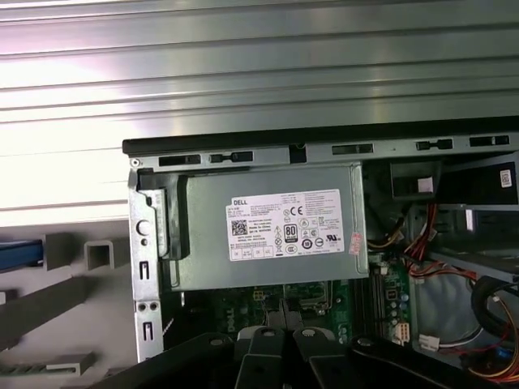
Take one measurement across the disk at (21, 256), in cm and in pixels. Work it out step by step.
Actual size ~ 2.4 cm
Opposite edges: (20, 242), (22, 267)
Size in the image = sqrt((22 - 20)**2 + (267 - 242)**2) = 25 px
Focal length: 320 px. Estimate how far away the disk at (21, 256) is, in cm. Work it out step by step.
Distance from the camera = focal length * actual size / size in the image = 320 * 2.4 / 25 = 30.7 cm
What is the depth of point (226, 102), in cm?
37.4
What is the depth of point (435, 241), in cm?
35.4
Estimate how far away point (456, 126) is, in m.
0.207
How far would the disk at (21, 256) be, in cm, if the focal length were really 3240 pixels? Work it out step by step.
Distance from the camera = focal length * actual size / size in the image = 3240 * 2.4 / 25 = 311.0 cm
